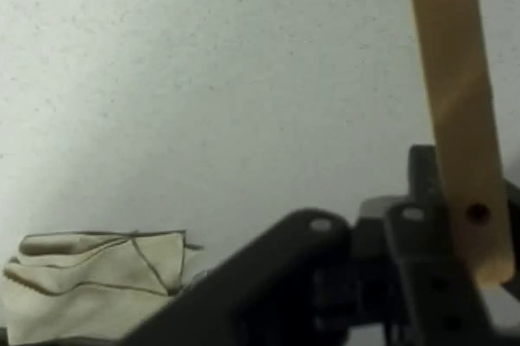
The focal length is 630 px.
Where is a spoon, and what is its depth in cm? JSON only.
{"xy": [447, 11], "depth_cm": 11.5}
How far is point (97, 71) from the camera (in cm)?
40.2
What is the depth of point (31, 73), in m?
0.397
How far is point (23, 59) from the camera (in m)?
0.388
